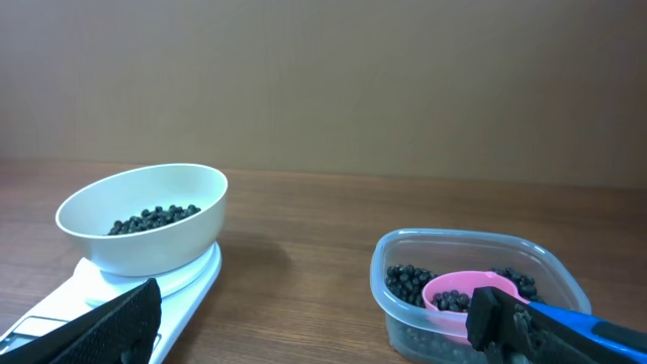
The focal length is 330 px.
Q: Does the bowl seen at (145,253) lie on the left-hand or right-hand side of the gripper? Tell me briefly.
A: Left, as far as I can tell.
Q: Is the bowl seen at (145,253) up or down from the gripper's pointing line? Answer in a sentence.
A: It's down in the gripper's frame.
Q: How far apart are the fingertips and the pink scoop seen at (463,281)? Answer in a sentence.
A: It measures 0.254 m.
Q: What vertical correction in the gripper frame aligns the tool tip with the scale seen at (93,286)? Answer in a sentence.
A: It's 0.157 m down.
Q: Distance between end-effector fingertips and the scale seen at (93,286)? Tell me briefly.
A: Close to 0.327 m.
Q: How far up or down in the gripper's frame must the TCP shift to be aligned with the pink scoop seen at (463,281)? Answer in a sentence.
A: Move the gripper 0.139 m down.
